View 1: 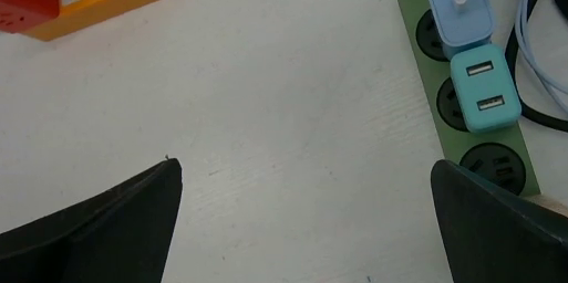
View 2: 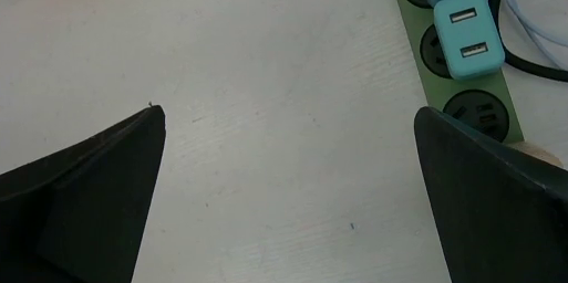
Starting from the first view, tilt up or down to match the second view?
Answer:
down
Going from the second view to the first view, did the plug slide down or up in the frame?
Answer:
down
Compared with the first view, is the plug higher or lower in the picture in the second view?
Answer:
higher
